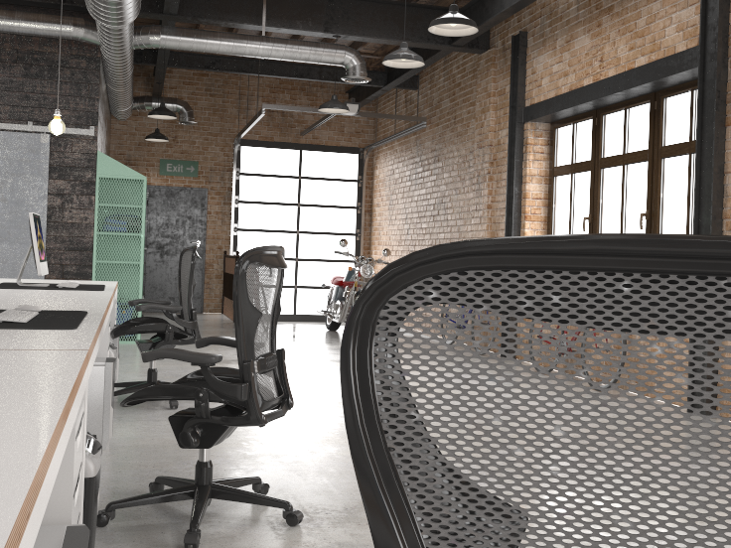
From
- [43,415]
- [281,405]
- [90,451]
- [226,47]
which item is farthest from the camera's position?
[226,47]

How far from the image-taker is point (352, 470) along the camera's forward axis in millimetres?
4367

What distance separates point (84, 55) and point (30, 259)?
7.46ft

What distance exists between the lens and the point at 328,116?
513 inches

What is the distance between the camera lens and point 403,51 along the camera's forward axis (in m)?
7.31

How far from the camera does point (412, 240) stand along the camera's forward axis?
1315 centimetres

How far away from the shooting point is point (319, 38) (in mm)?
12844

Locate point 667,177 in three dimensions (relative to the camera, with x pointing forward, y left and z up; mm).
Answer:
(7312, -2545, 815)

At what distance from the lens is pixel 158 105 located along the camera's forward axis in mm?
13421

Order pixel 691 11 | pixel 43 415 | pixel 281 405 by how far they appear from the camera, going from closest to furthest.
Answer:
pixel 43 415 → pixel 281 405 → pixel 691 11

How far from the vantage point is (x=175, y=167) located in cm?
1469

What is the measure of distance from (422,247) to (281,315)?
3.59 m

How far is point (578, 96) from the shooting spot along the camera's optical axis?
826cm

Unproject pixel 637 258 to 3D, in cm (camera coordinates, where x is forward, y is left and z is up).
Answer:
(76, -24, 1)

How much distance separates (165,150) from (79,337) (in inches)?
486

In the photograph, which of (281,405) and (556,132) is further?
(556,132)

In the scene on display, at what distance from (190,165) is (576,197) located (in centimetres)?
786

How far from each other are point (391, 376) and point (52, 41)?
960 centimetres

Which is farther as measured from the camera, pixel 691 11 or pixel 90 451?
pixel 691 11

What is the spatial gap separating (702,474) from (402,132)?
936 cm

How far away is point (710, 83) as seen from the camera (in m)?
6.26

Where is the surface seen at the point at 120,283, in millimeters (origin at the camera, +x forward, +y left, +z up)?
(10047, 2768, -104)

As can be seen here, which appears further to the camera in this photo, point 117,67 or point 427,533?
point 117,67
